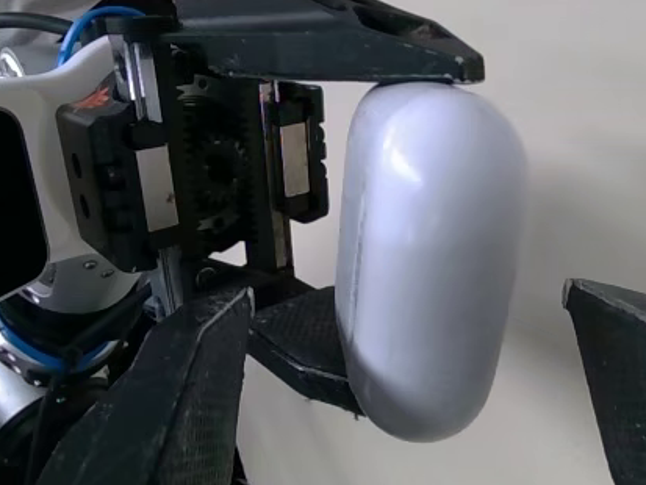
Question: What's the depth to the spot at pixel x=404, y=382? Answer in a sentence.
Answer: The spot at pixel x=404, y=382 is at a depth of 90 millimeters.

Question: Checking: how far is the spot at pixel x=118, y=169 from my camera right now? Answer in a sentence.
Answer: The z-distance from the camera to the spot at pixel x=118, y=169 is 140 millimeters.

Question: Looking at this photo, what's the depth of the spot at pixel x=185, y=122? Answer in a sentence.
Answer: The spot at pixel x=185, y=122 is at a depth of 143 millimeters.

